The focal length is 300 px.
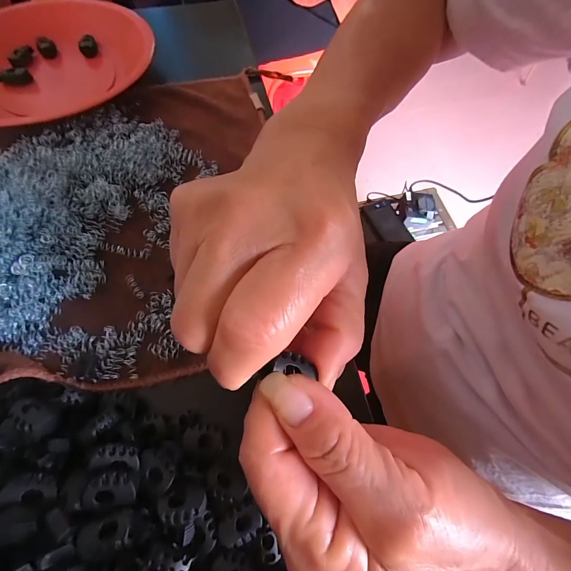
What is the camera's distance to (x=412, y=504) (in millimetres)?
94

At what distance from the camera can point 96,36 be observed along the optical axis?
0.31 m

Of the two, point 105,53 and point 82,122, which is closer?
point 82,122

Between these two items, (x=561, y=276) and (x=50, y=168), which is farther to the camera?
(x=50, y=168)

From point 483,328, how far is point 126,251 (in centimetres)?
27.2

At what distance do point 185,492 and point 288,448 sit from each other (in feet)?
0.24

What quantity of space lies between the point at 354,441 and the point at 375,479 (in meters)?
0.01

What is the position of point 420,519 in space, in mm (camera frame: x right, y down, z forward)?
(41, 71, 92)

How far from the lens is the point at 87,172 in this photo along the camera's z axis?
228 millimetres

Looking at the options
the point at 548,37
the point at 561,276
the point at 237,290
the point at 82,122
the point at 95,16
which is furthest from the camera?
the point at 95,16

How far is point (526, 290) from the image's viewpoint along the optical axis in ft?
0.61

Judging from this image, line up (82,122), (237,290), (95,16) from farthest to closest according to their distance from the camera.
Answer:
(95,16) > (82,122) > (237,290)

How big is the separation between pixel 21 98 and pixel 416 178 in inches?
31.08

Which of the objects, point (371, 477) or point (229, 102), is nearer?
point (371, 477)

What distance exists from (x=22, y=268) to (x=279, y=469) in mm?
203

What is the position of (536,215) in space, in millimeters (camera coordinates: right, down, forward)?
(147, -41, 179)

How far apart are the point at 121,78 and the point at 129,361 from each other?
27.9 centimetres

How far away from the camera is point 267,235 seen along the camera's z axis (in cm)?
9.9

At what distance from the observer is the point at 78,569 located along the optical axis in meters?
0.12

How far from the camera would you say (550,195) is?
173 mm

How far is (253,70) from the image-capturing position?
30.9cm

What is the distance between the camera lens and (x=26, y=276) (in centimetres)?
19.4

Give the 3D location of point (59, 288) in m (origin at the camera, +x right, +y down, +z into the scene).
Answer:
(-0.147, 0.002, 0.198)
